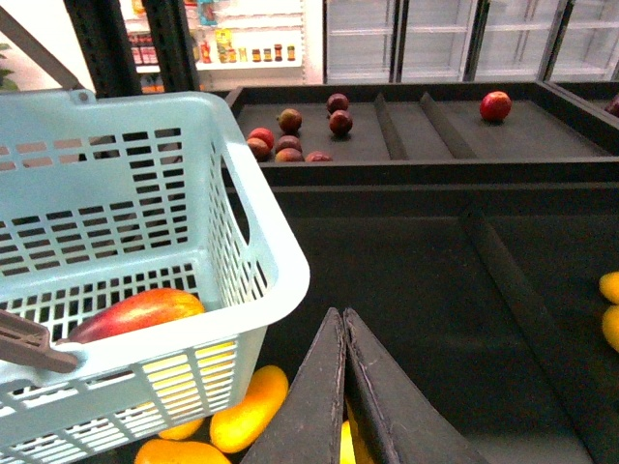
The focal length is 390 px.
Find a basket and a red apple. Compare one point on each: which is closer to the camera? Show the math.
Basket: at (117, 210), depth ~ 40.9 cm
Red apple: at (495, 106), depth ~ 127.6 cm
Comparison: 40.9 < 127.6
Answer: basket
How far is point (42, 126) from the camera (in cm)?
34.0
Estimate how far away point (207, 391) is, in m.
0.272
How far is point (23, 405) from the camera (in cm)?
18.9
